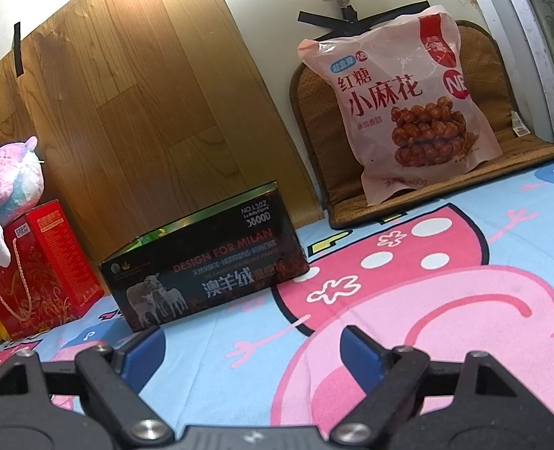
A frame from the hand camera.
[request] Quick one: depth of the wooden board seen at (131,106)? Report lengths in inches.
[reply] 19.1 inches
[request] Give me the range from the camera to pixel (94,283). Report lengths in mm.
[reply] 548 millimeters
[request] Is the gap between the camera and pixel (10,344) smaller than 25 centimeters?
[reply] No
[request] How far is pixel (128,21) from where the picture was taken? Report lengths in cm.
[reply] 44.7 centimeters
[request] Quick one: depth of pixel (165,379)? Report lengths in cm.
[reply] 22.6 centimeters
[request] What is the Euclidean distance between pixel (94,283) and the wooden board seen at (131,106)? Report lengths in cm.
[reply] 31.6 centimeters
